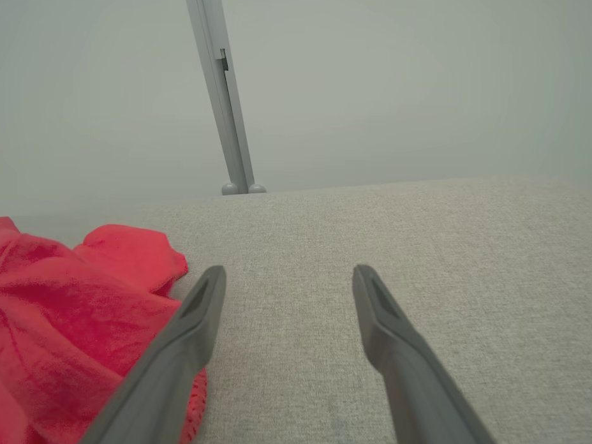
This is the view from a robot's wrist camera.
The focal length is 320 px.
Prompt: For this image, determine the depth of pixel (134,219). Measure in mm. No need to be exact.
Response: 362 millimeters

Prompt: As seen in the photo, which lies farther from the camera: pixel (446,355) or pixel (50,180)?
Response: pixel (50,180)

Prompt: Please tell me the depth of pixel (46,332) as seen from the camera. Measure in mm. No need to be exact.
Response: 98 millimeters

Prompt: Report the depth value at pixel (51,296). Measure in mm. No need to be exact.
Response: 110 millimeters

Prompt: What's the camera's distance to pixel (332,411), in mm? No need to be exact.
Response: 155 millimeters

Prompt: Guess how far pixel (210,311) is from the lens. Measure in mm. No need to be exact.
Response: 86 millimeters

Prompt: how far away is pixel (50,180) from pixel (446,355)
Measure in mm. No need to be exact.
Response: 897 millimeters

